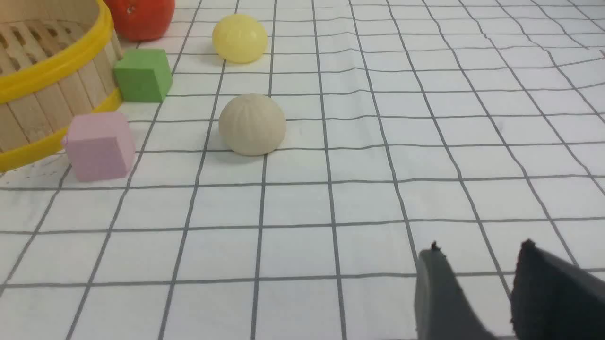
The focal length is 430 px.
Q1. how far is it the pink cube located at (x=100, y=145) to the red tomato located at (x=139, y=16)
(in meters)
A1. About 0.207 meters

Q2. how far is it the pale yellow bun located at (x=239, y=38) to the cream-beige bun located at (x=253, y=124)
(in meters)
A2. About 0.145 meters

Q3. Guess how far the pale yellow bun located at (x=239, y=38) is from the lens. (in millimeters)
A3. About 418 millimeters

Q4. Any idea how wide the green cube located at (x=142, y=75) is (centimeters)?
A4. About 5.0 centimeters

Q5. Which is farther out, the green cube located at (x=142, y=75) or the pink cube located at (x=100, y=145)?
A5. The green cube

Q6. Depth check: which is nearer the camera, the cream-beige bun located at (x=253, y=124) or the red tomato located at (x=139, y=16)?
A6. The cream-beige bun

